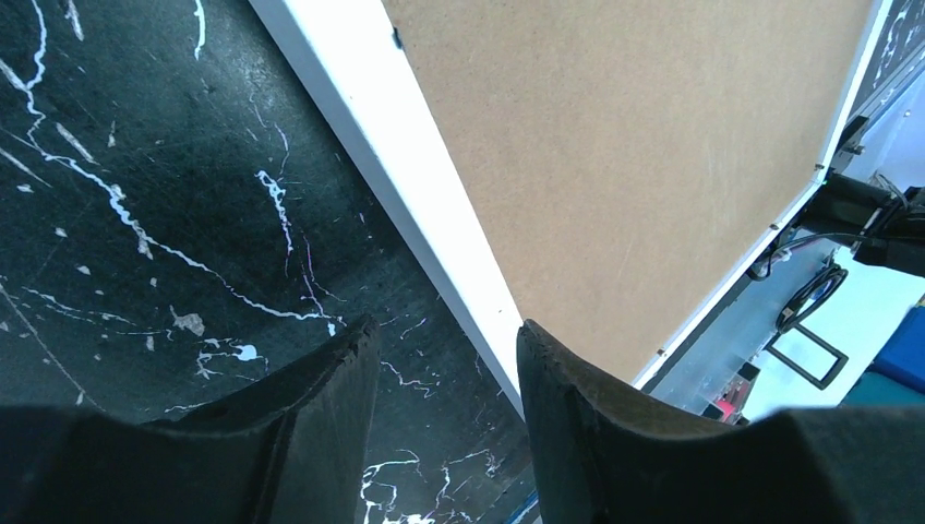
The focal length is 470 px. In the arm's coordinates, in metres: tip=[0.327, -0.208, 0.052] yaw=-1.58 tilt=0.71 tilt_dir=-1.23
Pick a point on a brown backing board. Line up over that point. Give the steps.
Brown backing board: at (634, 114)
Going straight down, the gripper lands at: (388, 271)
Offset right in the image ≈ 0.100 m
Offset up in the image ≈ 0.042 m
Image right, in the arm's axes = (cos(yaw), sin(yaw)) = (cos(-1.58), sin(-1.58)) = (-0.009, -1.000)
Image up, in the arm's axes = (-sin(yaw), cos(yaw)) = (1.000, -0.009)
Move = offset right × image right + offset up × image up = 0.100 × (-0.009, -1.000) + 0.042 × (1.000, -0.009) = (0.041, -0.100) m
Goal = tip + move = (0.327, -0.208) + (0.041, -0.100) = (0.368, -0.308) m
Distance to move = √(0.041² + (-0.100)²) = 0.108 m
Lined up before the move (within 0.02 m)? 0.108 ≥ 0.02, so no
